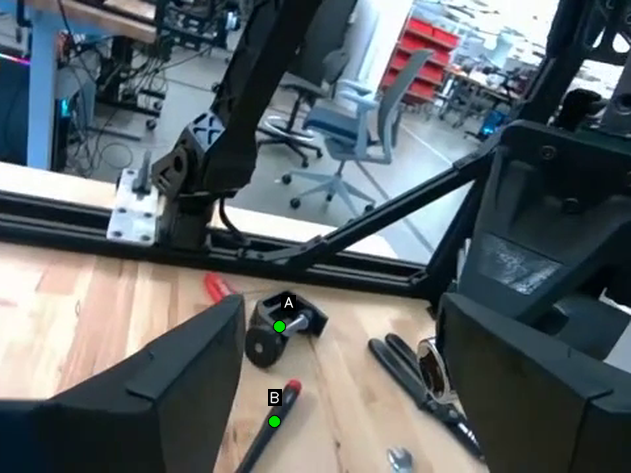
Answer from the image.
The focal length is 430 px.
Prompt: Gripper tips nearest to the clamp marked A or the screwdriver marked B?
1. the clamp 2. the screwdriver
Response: 2

